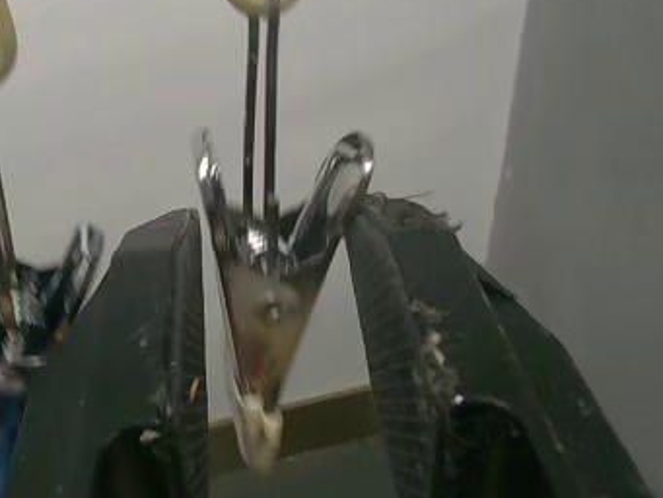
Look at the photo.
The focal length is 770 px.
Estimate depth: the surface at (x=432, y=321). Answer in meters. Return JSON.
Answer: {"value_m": 0.077}
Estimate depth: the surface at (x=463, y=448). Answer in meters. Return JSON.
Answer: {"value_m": 0.071}
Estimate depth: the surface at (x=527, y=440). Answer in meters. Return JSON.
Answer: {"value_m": 0.068}
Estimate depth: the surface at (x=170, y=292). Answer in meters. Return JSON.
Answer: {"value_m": 0.081}
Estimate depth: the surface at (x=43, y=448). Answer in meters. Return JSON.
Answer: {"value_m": 0.064}
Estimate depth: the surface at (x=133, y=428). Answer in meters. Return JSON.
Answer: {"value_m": 0.066}
